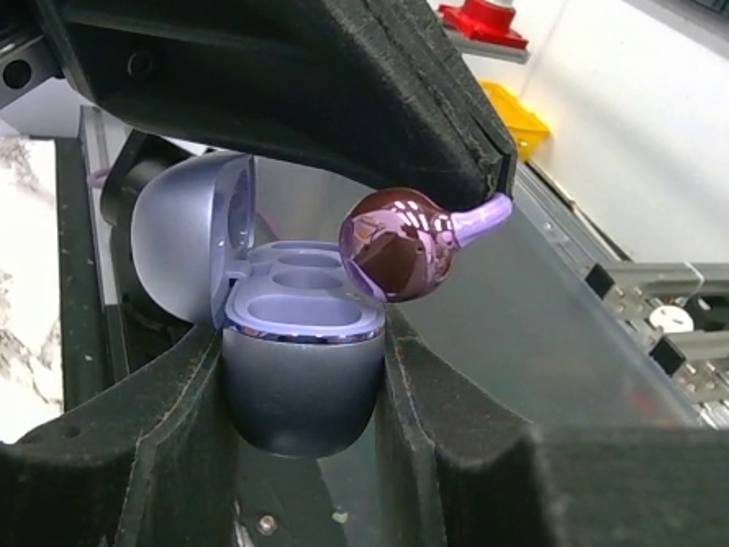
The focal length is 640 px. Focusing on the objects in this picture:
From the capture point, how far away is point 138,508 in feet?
0.229

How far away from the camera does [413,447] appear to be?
0.251 ft

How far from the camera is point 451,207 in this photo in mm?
105

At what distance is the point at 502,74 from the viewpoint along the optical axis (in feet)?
10.024

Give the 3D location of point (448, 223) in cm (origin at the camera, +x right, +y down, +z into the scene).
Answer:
(1.2, -0.8, 9.6)

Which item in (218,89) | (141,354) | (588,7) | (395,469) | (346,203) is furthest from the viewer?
(588,7)

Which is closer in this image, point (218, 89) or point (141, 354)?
point (218, 89)

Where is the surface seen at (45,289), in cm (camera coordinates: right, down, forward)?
(-23.7, 1.2, 46.7)

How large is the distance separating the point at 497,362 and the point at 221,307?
481 millimetres

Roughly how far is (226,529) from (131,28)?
0.312 ft

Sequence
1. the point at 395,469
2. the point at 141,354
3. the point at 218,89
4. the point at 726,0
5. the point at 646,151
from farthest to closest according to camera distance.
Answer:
the point at 646,151, the point at 726,0, the point at 141,354, the point at 218,89, the point at 395,469

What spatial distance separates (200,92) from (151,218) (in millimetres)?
27

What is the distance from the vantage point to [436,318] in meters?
0.593

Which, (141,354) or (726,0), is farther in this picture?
(726,0)

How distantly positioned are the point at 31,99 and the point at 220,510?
0.637 meters

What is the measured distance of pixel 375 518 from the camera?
16.31 inches

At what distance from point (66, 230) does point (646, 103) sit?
2.353 metres

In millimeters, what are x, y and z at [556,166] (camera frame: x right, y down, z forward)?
(835, -470, 2811)

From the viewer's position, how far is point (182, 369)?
0.331ft

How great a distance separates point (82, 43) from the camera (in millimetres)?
111

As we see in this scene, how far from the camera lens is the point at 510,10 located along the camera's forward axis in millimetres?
1346

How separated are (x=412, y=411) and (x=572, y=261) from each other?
0.715 m
